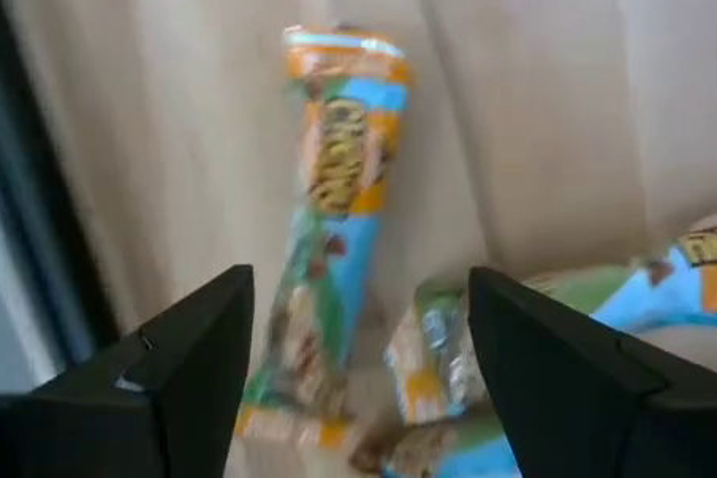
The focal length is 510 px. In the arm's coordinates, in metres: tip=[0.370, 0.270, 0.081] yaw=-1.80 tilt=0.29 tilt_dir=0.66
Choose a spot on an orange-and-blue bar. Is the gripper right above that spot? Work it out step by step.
Orange-and-blue bar: pixel (339, 179)
Going straight down, the gripper lands at: (388, 224)
Offset right in the picture ≈ -0.012 m
Offset up in the picture ≈ 0.017 m
Picture right, in the arm's axes = (cos(yaw), sin(yaw)) = (cos(-1.80), sin(-1.80)) = (-0.227, -0.974)
Picture up, in the arm's axes = (-sin(yaw), cos(yaw)) = (0.974, -0.227)
Move = offset right × picture right + offset up × picture up = -0.012 × (-0.227, -0.974) + 0.017 × (0.974, -0.227) = (0.019, 0.008) m
Target = tip + move = (0.370, 0.270) + (0.019, 0.008) = (0.389, 0.278) m
Length of the move = √(0.019² + 0.008²) = 0.021 m
Lined up (within 0.02 m)? 0.021 ≥ 0.02, so no
